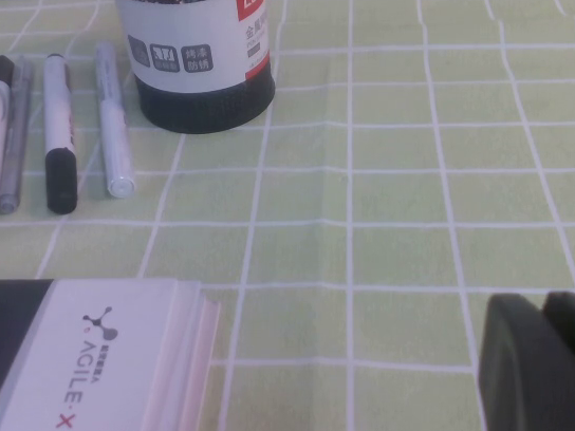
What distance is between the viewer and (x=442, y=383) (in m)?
0.24

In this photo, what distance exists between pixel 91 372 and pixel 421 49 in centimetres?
28.8

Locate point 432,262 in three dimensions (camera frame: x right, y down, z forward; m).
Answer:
(0.064, 0.021, 0.283)

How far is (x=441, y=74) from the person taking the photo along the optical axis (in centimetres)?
39.1

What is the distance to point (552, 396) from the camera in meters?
0.08

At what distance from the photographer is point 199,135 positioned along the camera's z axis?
36.4 centimetres

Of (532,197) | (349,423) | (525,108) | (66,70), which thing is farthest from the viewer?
(66,70)

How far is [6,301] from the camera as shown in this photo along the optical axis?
0.27 m

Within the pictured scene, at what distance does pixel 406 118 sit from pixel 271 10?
163 millimetres

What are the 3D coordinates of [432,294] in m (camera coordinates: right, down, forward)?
(0.061, 0.033, 0.270)

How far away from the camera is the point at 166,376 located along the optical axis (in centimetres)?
23.8

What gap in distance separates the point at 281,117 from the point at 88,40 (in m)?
0.17

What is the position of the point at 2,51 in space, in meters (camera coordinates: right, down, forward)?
(-0.199, -0.115, 0.452)

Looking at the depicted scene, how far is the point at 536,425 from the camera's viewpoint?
73 millimetres

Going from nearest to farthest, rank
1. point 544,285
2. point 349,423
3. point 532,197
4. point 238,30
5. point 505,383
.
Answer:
1. point 505,383
2. point 349,423
3. point 544,285
4. point 532,197
5. point 238,30

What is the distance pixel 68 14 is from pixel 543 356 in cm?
47.5

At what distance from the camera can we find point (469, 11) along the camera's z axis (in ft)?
1.47

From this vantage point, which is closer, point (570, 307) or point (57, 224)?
point (570, 307)

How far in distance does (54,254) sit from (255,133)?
0.13 metres

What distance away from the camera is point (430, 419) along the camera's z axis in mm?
229

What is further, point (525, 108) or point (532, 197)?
point (525, 108)

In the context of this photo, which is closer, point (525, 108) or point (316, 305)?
point (316, 305)

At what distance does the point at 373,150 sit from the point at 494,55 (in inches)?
4.72
